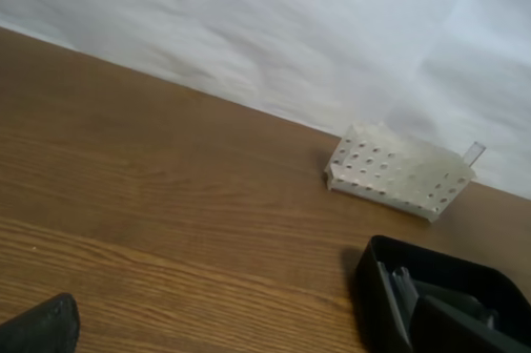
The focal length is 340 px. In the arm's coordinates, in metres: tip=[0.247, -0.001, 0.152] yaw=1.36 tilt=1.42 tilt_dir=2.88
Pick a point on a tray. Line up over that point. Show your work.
Tray: at (460, 314)
Spot straight below the gripper: below the picture
Offset right in the picture ~ 0.046 m
Offset up in the picture ~ -0.006 m (as if seen from straight overhead; perspective puts the point's pixel above the landing spot)
Picture right, in the arm's axes = (cos(yaw), sin(yaw)) = (cos(1.36), sin(1.36)) = (0.209, 0.978)
Picture up, in the arm's axes = (-sin(yaw), cos(yaw)) = (-0.978, 0.209)
Move = offset right * picture right + offset up * picture up = 0.046 * (0.209, 0.978) + (-0.006) * (-0.978, 0.209) = (0.015, 0.044) m
Target = tip + move = (0.247, -0.001) + (0.015, 0.044) = (0.262, 0.043) m
Length of the move = sqrt(0.015**2 + 0.044**2) = 0.046 m
Already lined up (within 0.02 m)? 0.046 >= 0.02, so no
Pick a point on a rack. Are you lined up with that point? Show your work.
Rack: at (399, 174)
Spot straight below the gripper: below the picture
Offset right in the picture ~ 0.250 m
Offset up in the picture ~ 0.344 m
Picture right, in the arm's axes = (cos(yaw), sin(yaw)) = (cos(1.36), sin(1.36)) = (0.209, 0.978)
Picture up, in the arm's axes = (-sin(yaw), cos(yaw)) = (-0.978, 0.209)
Move = offset right * picture right + offset up * picture up = 0.250 * (0.209, 0.978) + 0.344 * (-0.978, 0.209) = (-0.284, 0.316) m
Target = tip + move = (0.247, -0.001) + (-0.284, 0.316) = (-0.037, 0.315) m
Length of the move = sqrt((-0.284)**2 + 0.316**2) = 0.425 m
Lined up (within 0.02 m)? 0.425 >= 0.02, so no
